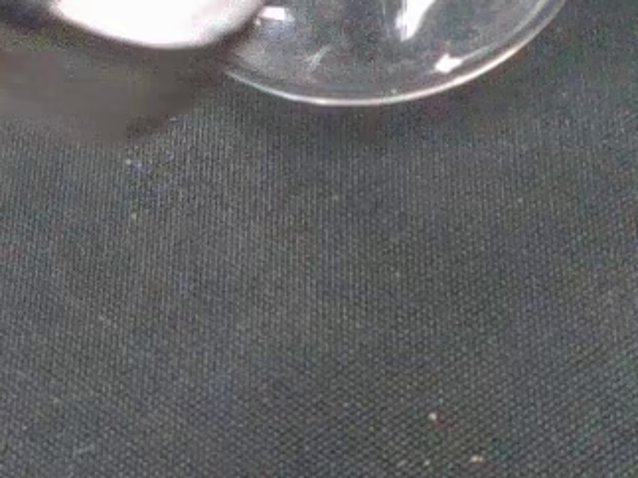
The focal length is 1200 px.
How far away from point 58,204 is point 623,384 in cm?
7.3

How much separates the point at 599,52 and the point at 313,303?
52 millimetres

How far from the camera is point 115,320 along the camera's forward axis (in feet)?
0.48

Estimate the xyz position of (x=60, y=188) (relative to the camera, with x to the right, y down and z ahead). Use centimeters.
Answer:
(-3.4, -0.7, 15.6)

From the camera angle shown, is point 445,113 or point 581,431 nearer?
point 581,431

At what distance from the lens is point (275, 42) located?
0.526ft

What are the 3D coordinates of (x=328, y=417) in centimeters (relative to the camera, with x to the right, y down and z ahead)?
(0.1, 2.1, 13.9)

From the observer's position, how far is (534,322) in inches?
5.66

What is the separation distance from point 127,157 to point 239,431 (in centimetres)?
4.2

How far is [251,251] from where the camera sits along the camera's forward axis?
15.0cm

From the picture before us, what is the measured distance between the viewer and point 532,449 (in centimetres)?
13.6

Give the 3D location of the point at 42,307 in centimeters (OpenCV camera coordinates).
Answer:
(-3.4, 0.8, 14.8)

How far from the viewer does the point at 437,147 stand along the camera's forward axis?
0.513 feet

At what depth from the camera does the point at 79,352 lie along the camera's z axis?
145 millimetres

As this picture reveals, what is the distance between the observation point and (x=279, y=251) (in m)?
0.15

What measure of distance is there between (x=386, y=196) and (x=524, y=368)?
0.03 metres

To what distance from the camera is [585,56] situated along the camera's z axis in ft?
0.53

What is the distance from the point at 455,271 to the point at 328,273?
0.050ft

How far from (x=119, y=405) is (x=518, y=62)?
6.9cm
